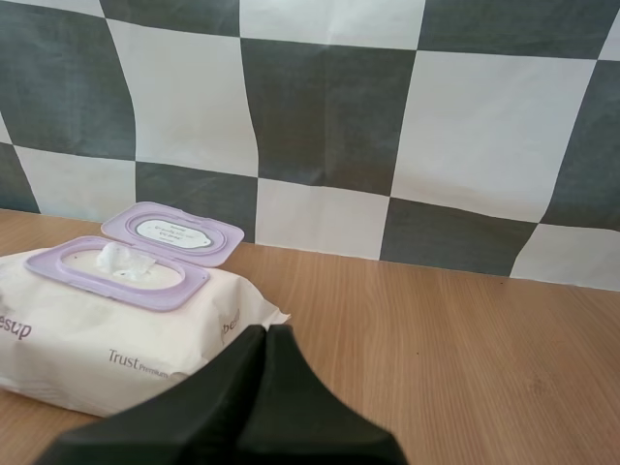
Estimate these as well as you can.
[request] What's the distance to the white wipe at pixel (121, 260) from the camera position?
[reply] 0.276 meters or so.
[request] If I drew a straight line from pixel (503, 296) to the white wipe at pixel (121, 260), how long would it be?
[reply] 0.384 meters or so.
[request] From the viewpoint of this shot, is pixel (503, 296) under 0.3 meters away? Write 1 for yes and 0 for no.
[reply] 0
